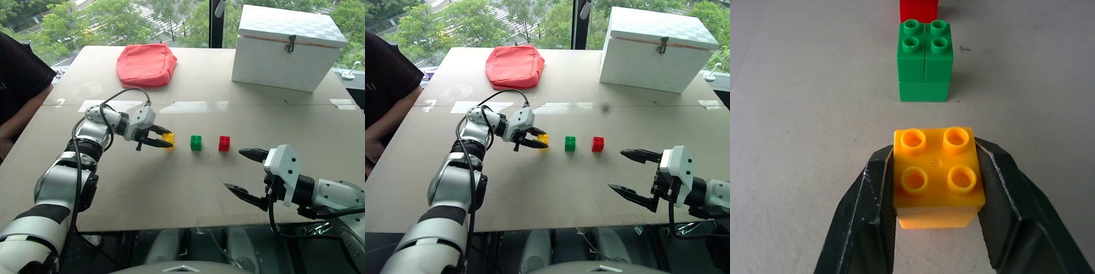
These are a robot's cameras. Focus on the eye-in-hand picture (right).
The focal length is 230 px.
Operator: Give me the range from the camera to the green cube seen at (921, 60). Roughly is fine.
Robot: 12 cm
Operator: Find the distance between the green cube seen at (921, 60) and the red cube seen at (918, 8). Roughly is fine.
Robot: 8 cm
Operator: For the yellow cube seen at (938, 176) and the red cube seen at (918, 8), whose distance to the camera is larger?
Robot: the red cube
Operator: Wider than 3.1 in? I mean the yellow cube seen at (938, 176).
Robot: no
